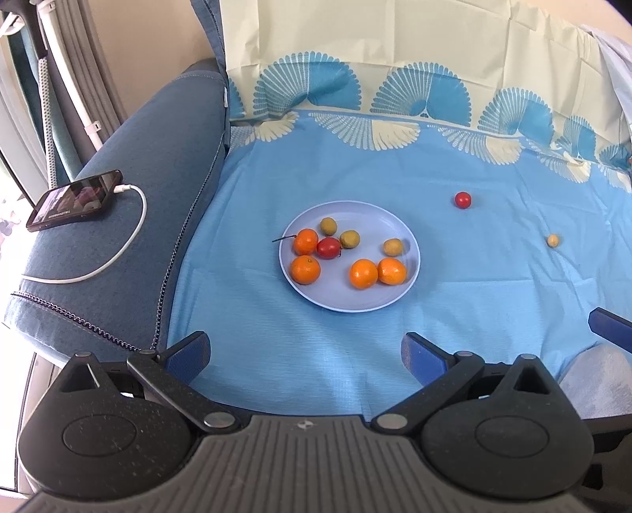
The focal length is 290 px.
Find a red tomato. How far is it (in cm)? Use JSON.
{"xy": [328, 248], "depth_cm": 40.3}
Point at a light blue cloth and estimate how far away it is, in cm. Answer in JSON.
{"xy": [492, 291], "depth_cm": 37.1}
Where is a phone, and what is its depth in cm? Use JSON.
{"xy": [86, 198], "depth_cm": 27.5}
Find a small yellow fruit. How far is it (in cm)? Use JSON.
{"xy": [394, 248], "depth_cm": 40.5}
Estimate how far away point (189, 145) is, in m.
0.444
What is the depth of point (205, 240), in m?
0.423
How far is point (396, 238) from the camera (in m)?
0.409
